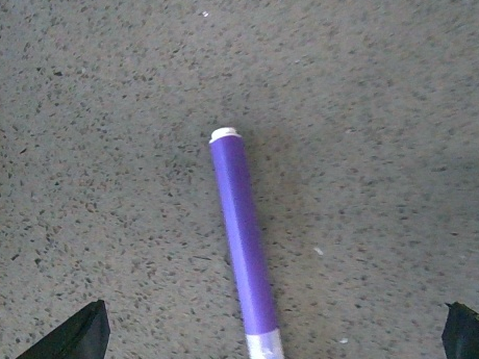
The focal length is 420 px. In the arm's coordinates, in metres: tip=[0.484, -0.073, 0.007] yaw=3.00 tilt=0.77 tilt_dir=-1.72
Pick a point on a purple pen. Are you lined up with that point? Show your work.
Purple pen: pixel (248, 259)
Spot straight below the gripper: (248, 325)
Gap right in the picture: about -0.001 m
Gap up in the picture: about 0.029 m
Picture right, in the arm's axes = (cos(yaw), sin(yaw)) = (cos(3.00), sin(3.00)) = (-0.990, 0.141)
Picture up, in the arm's axes = (-sin(yaw), cos(yaw)) = (-0.141, -0.990)
Move = gap right * picture right + gap up * picture up = -0.001 * (-0.990, 0.141) + 0.029 * (-0.141, -0.990) = (-0.003, -0.029) m
Target = tip + move = (0.484, -0.073) + (-0.003, -0.029) = (0.481, -0.102) m
Length of the move = sqrt((-0.003)^2 + (-0.029)^2) = 0.029 m
Lined up (within 0.02 m)? 0.029 >= 0.02, so no
